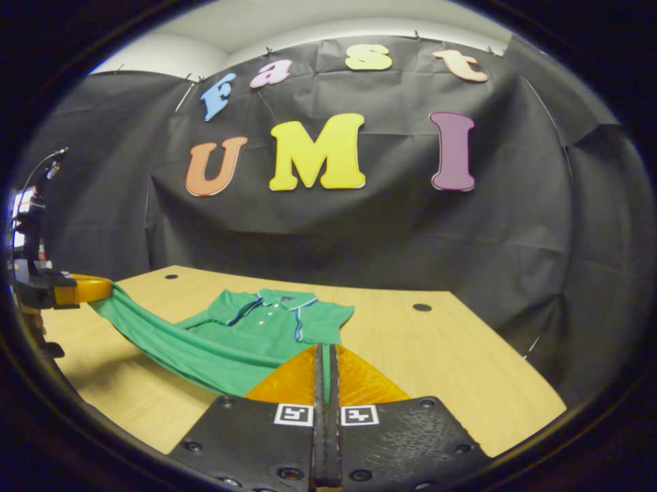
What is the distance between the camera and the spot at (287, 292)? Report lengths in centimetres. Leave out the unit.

63.1

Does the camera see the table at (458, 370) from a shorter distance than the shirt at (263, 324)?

Yep.

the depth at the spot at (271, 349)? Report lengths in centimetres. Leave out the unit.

34.0

